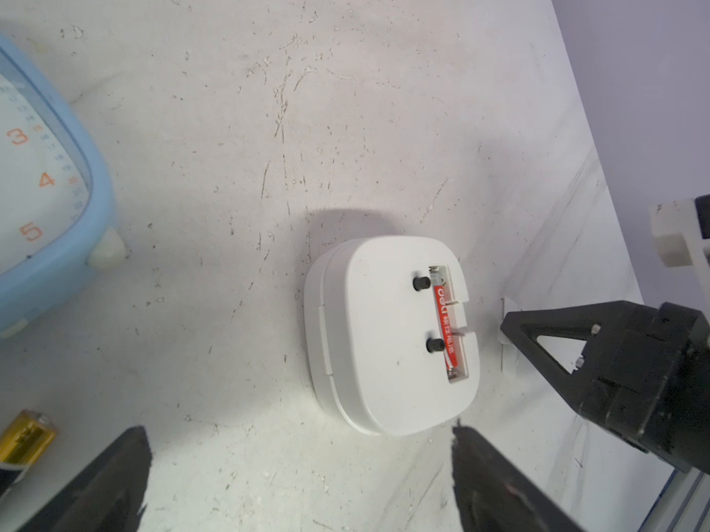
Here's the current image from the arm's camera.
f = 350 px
[request] Which one is farther, camera-wise: the surface at <411, 115> or the surface at <296, 284>?
[reply] surface at <411, 115>
[request] Distance of the surface at <243, 372> from the lens in m?
[reply] 0.161
[request] does the surface at <35, 146> sit further than 0.045 metres away from the lens
Return a boolean.
[reply] true
[request] how far between the surface at <35, 146> and the surface at <619, 528>
[m]
[reply] 0.485
[request] Could you estimate how far the surface at <619, 528> is from the camera in m?
[reply] 0.351
[request] How far apart, point to point, are the surface at <411, 115> and the surface at <64, 165> in m?
[reply] 0.236
[request] What distance separates the surface at <64, 165> from the camera in m?
[reply] 0.100
